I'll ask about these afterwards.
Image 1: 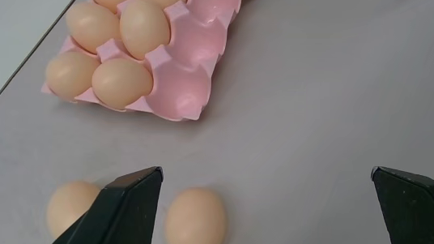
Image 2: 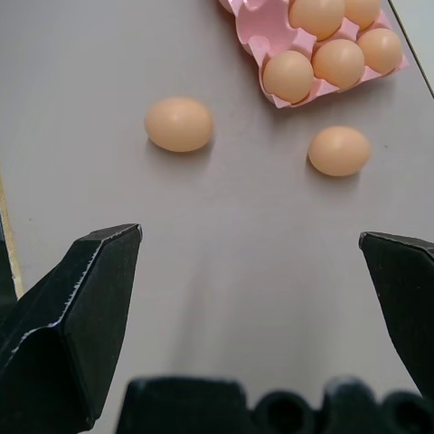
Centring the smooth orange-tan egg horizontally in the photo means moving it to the left.
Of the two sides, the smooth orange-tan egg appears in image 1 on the left.
